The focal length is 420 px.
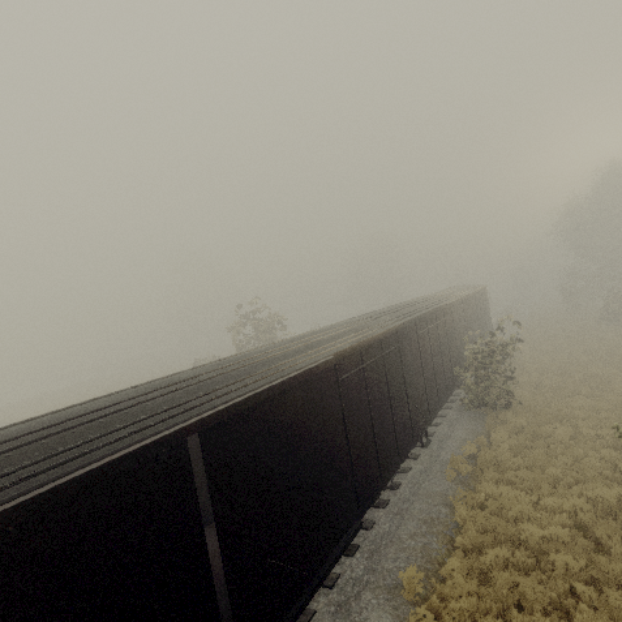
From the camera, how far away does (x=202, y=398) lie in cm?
605

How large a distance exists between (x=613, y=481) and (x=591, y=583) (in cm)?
450

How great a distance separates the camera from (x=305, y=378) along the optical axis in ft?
25.4

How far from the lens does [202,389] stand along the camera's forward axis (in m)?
6.45

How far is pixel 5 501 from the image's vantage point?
3.60m

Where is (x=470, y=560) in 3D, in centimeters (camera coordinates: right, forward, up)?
(359, 908, -560)

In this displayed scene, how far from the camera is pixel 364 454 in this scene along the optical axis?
9.38m

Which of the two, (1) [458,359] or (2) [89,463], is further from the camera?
(1) [458,359]

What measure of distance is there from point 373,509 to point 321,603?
3460 mm

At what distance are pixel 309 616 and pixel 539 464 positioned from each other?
8.61 meters

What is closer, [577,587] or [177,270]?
[577,587]

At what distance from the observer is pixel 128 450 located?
4480 millimetres

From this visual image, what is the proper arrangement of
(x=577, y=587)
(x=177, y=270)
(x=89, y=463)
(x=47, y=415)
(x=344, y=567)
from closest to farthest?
(x=89, y=463) < (x=47, y=415) < (x=577, y=587) < (x=344, y=567) < (x=177, y=270)

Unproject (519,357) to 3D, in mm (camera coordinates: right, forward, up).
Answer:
(13943, 26959, -3179)

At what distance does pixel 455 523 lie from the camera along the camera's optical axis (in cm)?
1061

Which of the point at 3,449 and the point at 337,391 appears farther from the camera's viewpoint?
the point at 337,391

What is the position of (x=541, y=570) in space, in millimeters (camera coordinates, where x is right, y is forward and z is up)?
(5034, 8704, -5658)

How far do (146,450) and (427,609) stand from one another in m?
6.90

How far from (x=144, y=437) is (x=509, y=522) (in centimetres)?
983

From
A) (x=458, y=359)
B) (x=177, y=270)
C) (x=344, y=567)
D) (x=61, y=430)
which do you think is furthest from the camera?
(x=177, y=270)

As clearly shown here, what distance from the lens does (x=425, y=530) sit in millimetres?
10207
